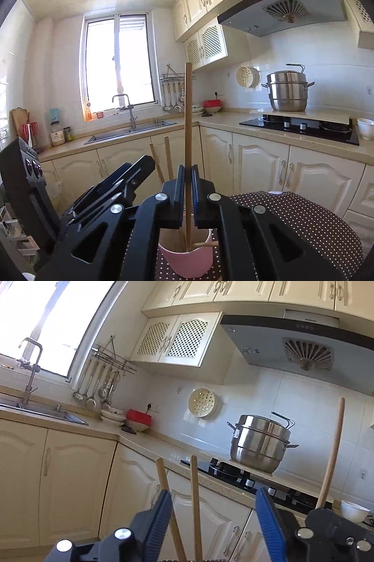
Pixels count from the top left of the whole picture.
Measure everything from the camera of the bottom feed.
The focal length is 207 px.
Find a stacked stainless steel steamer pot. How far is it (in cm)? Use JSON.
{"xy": [259, 444], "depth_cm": 94.5}
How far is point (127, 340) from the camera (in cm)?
146.3
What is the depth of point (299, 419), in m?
1.208
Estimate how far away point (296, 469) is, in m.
1.176
